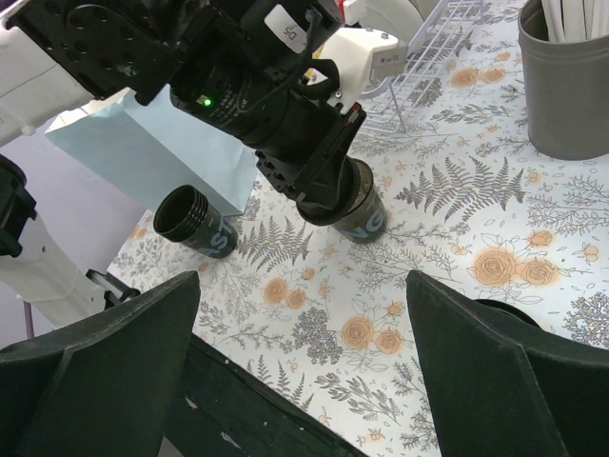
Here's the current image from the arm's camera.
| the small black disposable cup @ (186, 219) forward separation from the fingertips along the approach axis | 28 cm |
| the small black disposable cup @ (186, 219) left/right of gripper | left |
